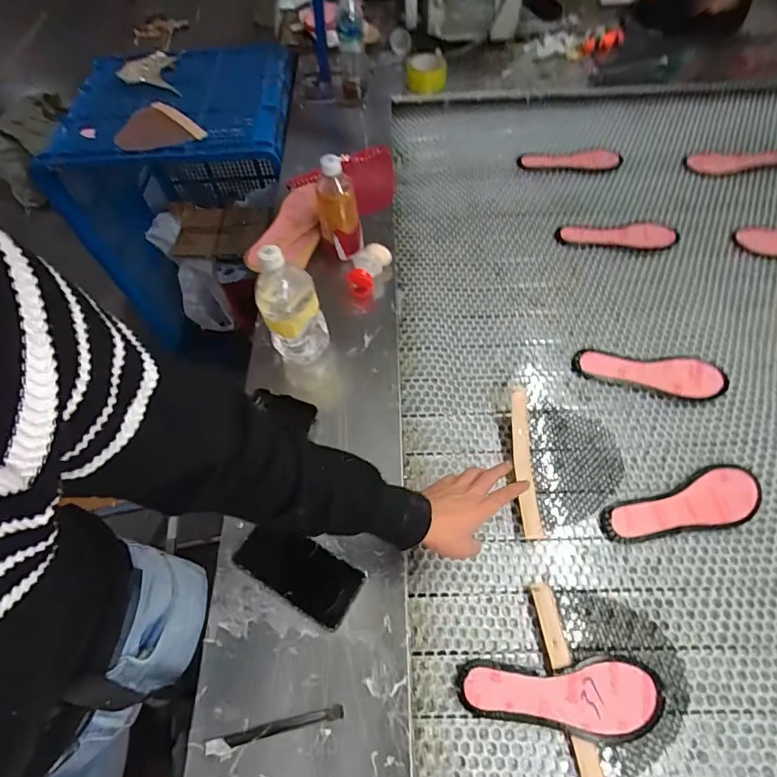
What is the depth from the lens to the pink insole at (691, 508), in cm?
63.3
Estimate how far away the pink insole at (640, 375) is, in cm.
74.4
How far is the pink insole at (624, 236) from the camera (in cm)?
92.2
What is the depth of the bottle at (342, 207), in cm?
80.6
